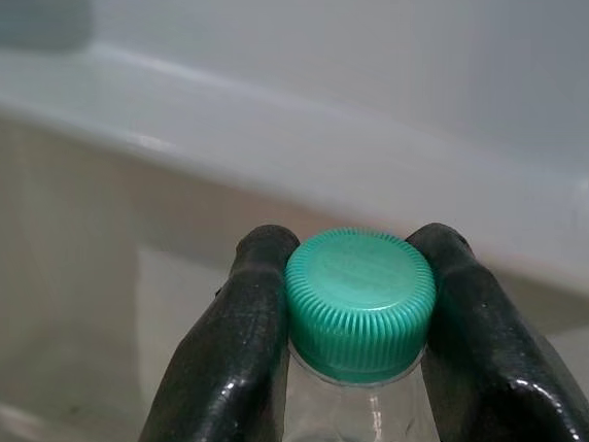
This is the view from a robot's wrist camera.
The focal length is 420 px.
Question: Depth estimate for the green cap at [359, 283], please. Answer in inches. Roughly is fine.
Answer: Roughly 3 in.

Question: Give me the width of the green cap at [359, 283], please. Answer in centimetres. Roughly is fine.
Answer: Approximately 3 cm.

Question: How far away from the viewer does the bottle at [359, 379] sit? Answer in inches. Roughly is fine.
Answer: I'd say 3 in.

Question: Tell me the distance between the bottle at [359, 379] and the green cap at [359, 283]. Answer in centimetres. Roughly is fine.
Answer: ~2 cm

